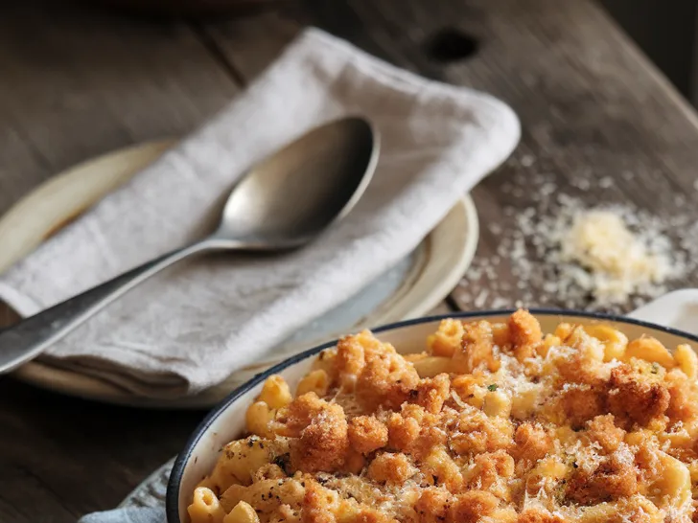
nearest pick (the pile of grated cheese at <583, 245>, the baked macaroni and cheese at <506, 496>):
baked macaroni and cheese
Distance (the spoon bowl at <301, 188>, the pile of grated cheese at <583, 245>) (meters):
0.122
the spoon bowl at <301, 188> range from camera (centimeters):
95.2
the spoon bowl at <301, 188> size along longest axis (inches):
3.0
